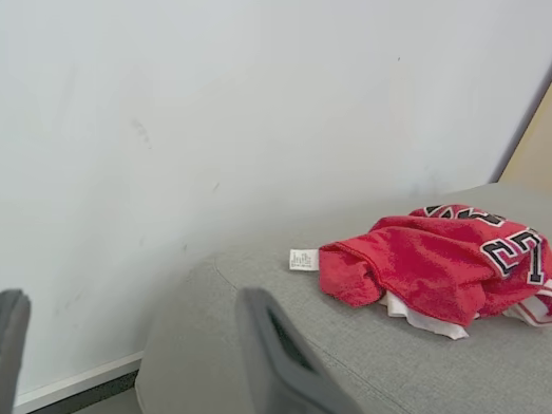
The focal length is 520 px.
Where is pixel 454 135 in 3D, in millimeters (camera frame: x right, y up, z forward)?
(393, 158, 1367)

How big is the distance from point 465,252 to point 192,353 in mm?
283

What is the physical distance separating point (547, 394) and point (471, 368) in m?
0.061

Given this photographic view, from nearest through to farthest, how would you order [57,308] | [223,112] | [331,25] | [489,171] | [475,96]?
[57,308] → [223,112] → [331,25] → [475,96] → [489,171]

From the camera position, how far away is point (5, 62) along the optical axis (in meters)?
0.427

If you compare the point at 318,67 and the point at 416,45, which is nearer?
the point at 318,67

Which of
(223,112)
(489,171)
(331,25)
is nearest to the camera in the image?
(223,112)

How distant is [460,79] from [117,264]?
2.841 feet

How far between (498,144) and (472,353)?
124.5 centimetres

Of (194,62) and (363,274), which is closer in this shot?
(363,274)

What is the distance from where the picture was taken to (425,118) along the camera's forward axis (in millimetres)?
1191

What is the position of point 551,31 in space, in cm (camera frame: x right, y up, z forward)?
(64.6, 42.1, 151.4)

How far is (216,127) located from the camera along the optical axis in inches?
27.40

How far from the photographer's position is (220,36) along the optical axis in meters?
0.628

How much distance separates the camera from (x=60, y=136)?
50.5 cm

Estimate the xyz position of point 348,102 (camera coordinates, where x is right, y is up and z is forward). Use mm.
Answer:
(110, 166, 922)

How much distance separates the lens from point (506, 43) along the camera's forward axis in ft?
4.340

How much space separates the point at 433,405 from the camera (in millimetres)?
472

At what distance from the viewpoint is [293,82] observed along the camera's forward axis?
2.566 ft

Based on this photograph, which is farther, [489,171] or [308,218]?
[489,171]

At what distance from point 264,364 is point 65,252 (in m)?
0.549

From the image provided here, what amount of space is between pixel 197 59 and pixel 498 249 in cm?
36.3

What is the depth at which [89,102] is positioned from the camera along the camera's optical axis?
0.517 m
